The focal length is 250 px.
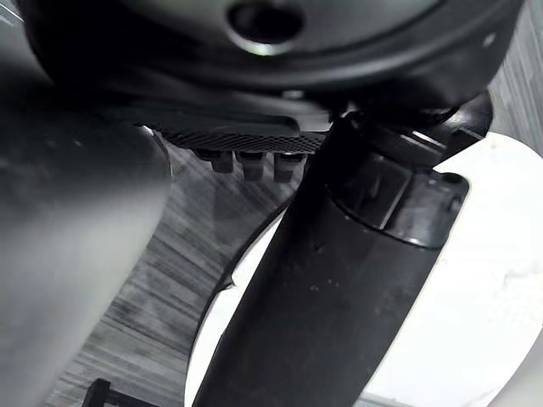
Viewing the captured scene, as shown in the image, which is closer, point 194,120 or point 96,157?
point 194,120

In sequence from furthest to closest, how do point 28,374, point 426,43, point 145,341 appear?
point 145,341 > point 28,374 > point 426,43

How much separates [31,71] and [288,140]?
0.09m

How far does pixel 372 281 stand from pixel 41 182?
0.323 ft

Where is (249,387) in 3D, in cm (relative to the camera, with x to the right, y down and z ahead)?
(-0.8, 4.4, 6.7)

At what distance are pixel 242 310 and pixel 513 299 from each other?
2.301 ft

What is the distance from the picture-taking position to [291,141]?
0.09 meters

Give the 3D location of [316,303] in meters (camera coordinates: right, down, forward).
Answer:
(0.008, 0.021, 0.062)

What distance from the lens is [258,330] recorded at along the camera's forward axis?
6.5 centimetres

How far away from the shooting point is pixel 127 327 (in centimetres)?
71.1

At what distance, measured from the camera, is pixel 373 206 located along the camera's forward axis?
0.190ft

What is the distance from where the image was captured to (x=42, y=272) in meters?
0.08

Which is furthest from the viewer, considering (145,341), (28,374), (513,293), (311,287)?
(145,341)

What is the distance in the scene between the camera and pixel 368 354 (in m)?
0.07

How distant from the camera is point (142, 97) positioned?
2.08 inches

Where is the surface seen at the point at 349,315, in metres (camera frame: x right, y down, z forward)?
(0.016, 0.024, 0.062)

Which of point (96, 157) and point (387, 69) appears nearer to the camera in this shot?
point (387, 69)

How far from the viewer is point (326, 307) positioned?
0.06 meters

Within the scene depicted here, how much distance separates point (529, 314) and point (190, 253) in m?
0.84

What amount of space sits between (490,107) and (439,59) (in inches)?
1.15

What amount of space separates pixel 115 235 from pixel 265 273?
2.94 inches

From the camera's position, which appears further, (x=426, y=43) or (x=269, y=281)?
(x=269, y=281)

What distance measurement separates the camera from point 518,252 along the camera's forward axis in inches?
18.78
